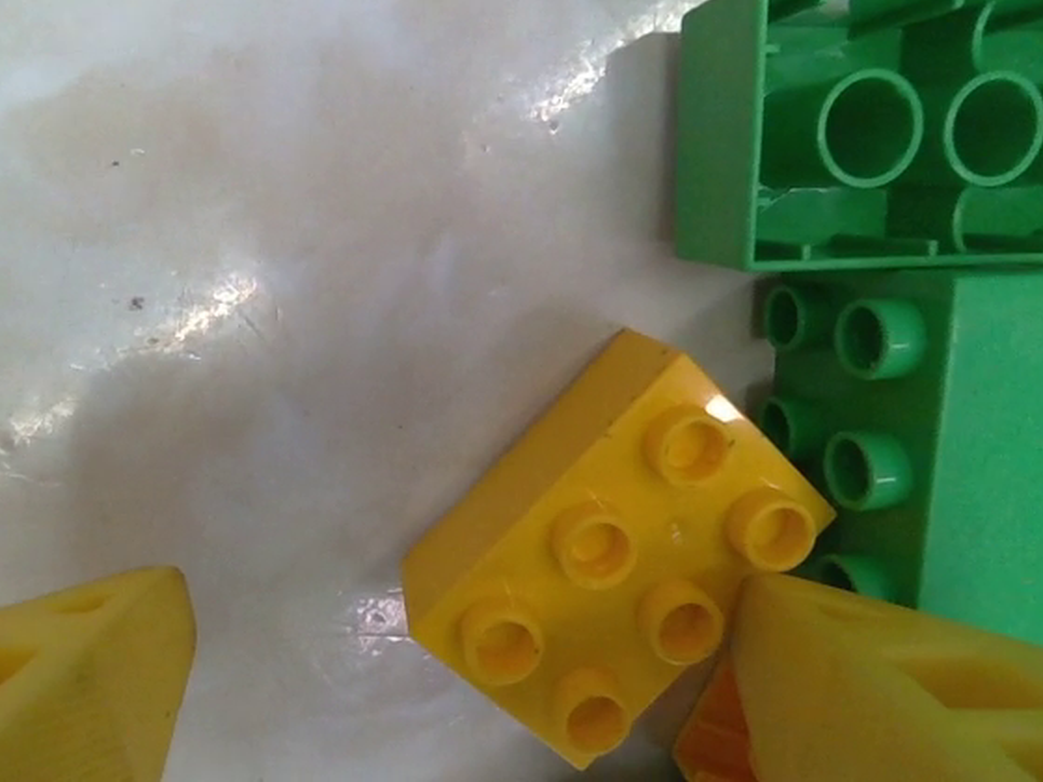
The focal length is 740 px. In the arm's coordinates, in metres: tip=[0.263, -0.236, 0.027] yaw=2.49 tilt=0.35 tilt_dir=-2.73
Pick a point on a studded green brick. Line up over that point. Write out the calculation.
Studded green brick: pixel (954, 427)
Where the gripper would land: (463, 608)
Offset right in the image ≈ 0.051 m
Offset up in the image ≈ 0.027 m
Image right, in the arm's axes = (cos(yaw), sin(yaw)) = (cos(2.49), sin(2.49)) = (-0.795, 0.606)
Image up, in the arm's axes = (-sin(yaw), cos(yaw)) = (-0.606, -0.795)
Move = offset right * image right + offset up * image up = 0.051 * (-0.795, 0.606) + 0.027 * (-0.606, -0.795) = (-0.057, 0.009) m
New position = tip + move = (0.263, -0.236) + (-0.057, 0.009) = (0.206, -0.227) m
Distance to move = sqrt((-0.057)^2 + 0.009^2) = 0.058 m
Lined up already (within 0.02 m)? 0.058 >= 0.02, so no
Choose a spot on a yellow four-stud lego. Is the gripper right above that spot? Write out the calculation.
Yellow four-stud lego: pixel (619, 552)
Where the gripper would land: (463, 608)
Offset right in the image ≈ 0.017 m
Offset up in the image ≈ 0.011 m
Image right, in the arm's axes = (cos(yaw), sin(yaw)) = (cos(2.49), sin(2.49)) = (-0.795, 0.606)
Image up, in the arm's axes = (-sin(yaw), cos(yaw)) = (-0.606, -0.795)
Move = offset right * image right + offset up * image up = 0.017 * (-0.795, 0.606) + 0.011 * (-0.606, -0.795) = (-0.020, 0.002) m
New position = tip + move = (0.263, -0.236) + (-0.020, 0.002) = (0.243, -0.234) m
Distance to move = sqrt((-0.020)^2 + 0.002^2) = 0.02010 m
Lined up (within 0.02 m)? 0.02010 >= 0.02, so no
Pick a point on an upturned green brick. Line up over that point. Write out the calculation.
Upturned green brick: pixel (881, 129)
Where the gripper would land: (463, 608)
Offset right in the image ≈ 0.047 m
Offset up in the image ≈ 0.059 m
Image right, in the arm's axes = (cos(yaw), sin(yaw)) = (cos(2.49), sin(2.49)) = (-0.795, 0.606)
Image up, in the arm's axes = (-sin(yaw), cos(yaw)) = (-0.606, -0.795)
Move = offset right * image right + offset up * image up = 0.047 * (-0.795, 0.606) + 0.059 * (-0.606, -0.795) = (-0.073, -0.018) m
New position = tip + move = (0.263, -0.236) + (-0.073, -0.018) = (0.190, -0.254) m
Distance to move = sqrt((-0.073)^2 + (-0.018)^2) = 0.075 m
Lined up already (within 0.02 m)? 0.075 >= 0.02, so no
